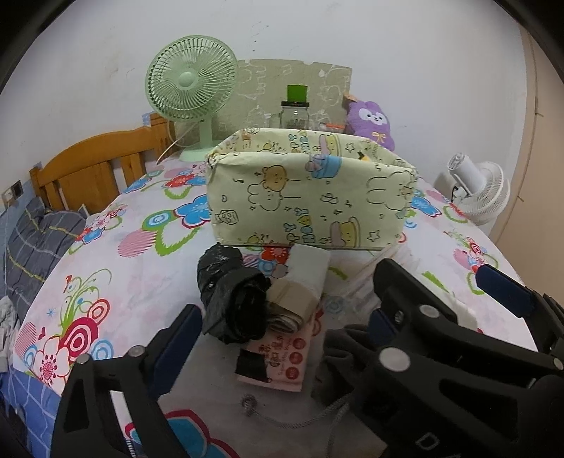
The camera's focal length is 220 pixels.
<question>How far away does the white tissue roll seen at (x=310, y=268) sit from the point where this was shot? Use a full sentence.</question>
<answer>Along the camera's viewing axis, the white tissue roll seen at (x=310, y=268) is 174 mm out.</answer>
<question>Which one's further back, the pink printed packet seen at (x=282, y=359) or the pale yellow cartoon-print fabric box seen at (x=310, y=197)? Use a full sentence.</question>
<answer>From the camera's viewpoint, the farther of the pink printed packet seen at (x=282, y=359) and the pale yellow cartoon-print fabric box seen at (x=310, y=197) is the pale yellow cartoon-print fabric box.</answer>
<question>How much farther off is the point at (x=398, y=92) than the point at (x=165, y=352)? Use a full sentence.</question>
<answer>The point at (x=398, y=92) is farther from the camera than the point at (x=165, y=352) by 450 mm.</answer>
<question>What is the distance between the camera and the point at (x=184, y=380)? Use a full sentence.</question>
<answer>The distance from the camera to the point at (x=184, y=380) is 112 mm.</answer>
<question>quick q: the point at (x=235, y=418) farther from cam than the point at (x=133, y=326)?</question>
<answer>no</answer>
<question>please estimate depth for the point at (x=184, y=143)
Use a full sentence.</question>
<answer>The z-distance from the camera to the point at (x=184, y=143) is 592 mm.</answer>
